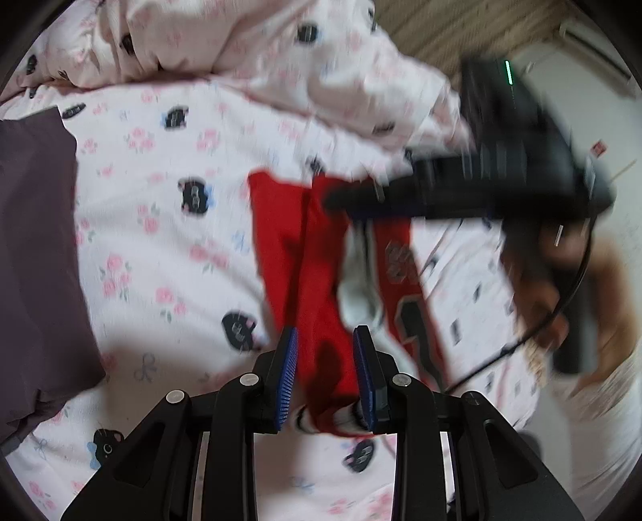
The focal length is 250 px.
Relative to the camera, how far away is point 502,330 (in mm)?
387

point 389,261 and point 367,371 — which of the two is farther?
point 389,261

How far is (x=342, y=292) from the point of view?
171mm

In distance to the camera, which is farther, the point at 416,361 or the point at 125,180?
the point at 416,361

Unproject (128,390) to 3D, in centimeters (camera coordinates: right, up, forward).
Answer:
(-10.6, -6.6, 9.1)

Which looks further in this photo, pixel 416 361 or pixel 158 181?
pixel 416 361

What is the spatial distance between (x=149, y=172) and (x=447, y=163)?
0.687 ft

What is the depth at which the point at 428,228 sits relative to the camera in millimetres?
323

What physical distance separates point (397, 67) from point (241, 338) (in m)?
0.358

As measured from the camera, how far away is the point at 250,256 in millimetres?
167

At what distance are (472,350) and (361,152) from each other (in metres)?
0.310

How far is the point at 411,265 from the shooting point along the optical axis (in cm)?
23.1

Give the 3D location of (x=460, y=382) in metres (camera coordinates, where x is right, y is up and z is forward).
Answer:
(0.170, -0.139, 0.245)

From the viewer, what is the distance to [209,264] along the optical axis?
0.150m

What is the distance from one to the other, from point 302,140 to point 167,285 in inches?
7.81

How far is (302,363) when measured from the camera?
13.4cm

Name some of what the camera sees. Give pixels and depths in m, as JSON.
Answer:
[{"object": "bed sheet", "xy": [160, 249], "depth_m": 0.135}, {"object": "red jersey", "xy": [321, 281], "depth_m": 0.165}]

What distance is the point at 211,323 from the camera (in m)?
0.135
